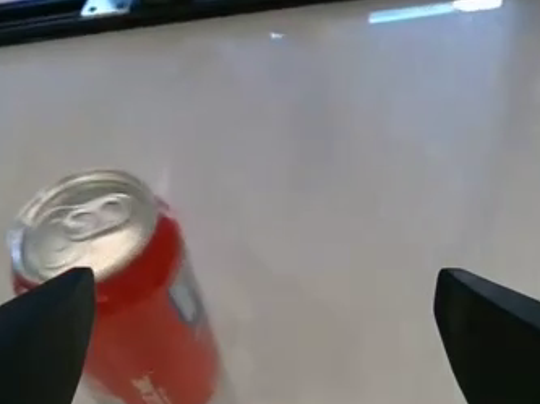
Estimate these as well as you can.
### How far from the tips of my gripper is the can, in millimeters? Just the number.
74

